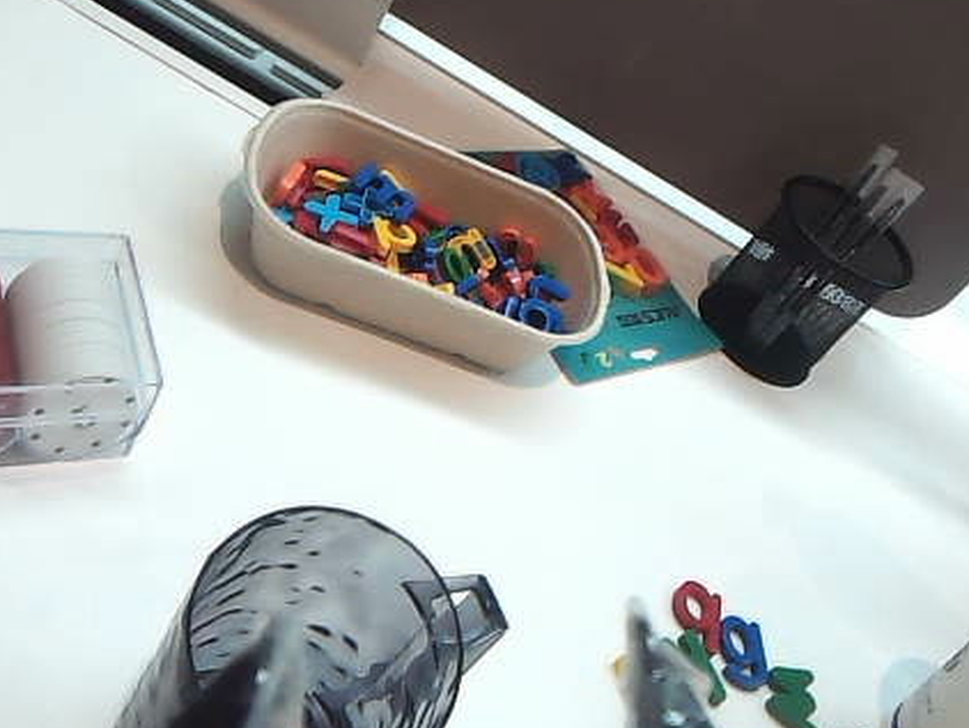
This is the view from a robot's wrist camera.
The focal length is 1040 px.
L/R offset from the jaws to the grey plastic cup @ 313,651 (millimeters; count right as positive): -72
L/R offset from the jaws to the long tray @ 425,251 (millimeters; count right as positive): -63
the grey plastic cup @ 313,651 observed depth (millimeters): 338
EE vertical move in image to aim at the grey plastic cup @ 313,651: down
end effector advance needed to reach the long tray @ 425,251 (millimeters): 371
